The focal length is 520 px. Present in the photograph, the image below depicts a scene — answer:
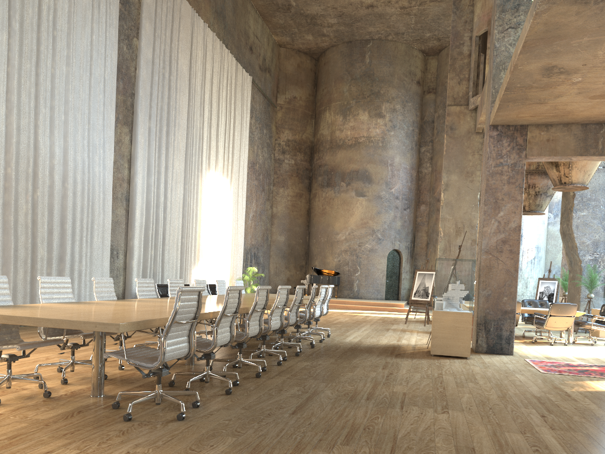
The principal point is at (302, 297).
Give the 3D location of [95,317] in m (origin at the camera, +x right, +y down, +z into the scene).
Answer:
(-1.54, 0.15, 3.85)

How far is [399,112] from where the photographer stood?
74.6 ft

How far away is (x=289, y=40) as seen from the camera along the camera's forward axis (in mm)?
22882

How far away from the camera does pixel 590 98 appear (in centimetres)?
731

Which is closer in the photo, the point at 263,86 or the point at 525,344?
the point at 525,344

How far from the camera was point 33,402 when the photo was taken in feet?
14.0

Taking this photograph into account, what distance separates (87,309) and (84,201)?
271 inches

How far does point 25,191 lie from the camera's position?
914 centimetres

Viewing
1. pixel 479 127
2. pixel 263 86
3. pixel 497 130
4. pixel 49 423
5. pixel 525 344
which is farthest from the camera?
pixel 263 86

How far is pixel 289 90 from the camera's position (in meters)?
23.8

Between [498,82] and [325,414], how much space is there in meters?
7.03

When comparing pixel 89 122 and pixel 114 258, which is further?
pixel 114 258

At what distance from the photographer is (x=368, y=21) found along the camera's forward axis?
68.5 ft

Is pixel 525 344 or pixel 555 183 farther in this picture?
pixel 555 183

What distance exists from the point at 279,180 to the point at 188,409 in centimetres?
2059

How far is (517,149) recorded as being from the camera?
8656 millimetres

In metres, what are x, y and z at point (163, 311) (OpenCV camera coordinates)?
(-1.29, 0.13, 4.81)

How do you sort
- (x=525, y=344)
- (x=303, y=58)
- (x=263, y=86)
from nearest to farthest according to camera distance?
(x=525, y=344) < (x=263, y=86) < (x=303, y=58)

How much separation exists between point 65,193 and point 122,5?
500cm

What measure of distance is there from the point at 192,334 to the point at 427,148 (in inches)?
859

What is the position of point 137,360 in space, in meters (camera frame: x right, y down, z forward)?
(-1.24, 0.48, 3.93)

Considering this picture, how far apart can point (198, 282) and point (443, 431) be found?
5641mm

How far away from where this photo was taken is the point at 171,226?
1429cm
